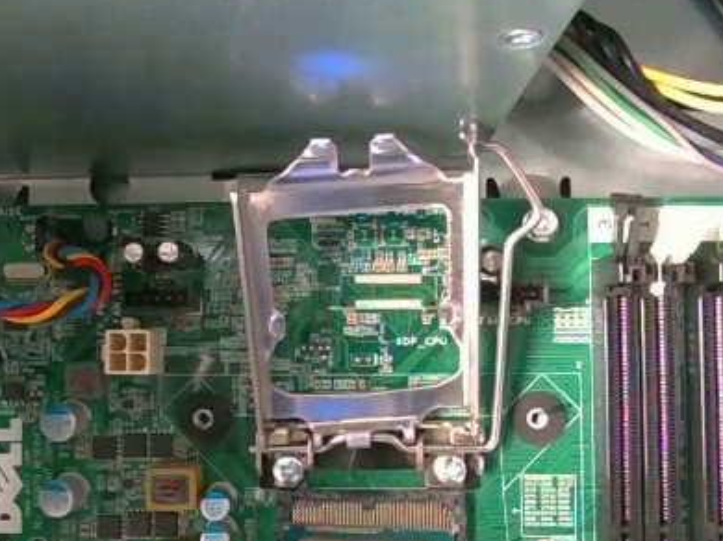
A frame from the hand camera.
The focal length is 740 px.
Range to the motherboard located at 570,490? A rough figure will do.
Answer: That's 0.16 m.
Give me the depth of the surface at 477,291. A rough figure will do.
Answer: 0.15 m, roughly.
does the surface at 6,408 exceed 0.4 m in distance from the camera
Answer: No.
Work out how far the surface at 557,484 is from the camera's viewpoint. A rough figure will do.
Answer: It's roughly 0.16 m from the lens.
